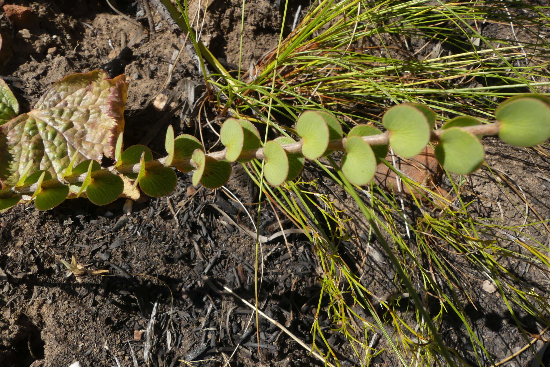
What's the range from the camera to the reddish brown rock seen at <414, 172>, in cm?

approx. 17.5 cm

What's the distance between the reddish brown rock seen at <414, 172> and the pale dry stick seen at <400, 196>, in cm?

approx. 1.6 cm

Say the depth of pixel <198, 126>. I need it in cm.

approx. 17.3 cm

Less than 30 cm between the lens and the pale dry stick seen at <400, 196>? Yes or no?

yes

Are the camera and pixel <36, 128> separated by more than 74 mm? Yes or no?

yes

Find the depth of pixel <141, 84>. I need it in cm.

approx. 17.9 cm

